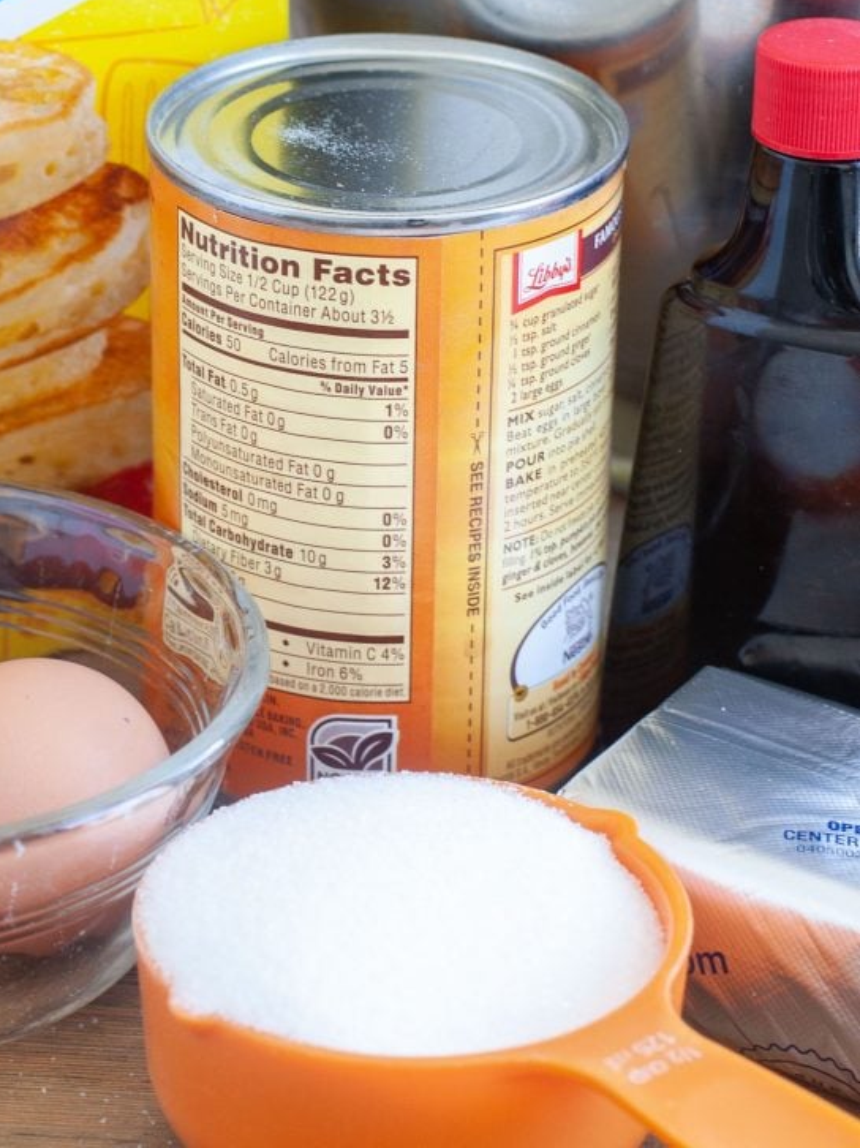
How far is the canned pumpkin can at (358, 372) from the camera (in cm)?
57.5
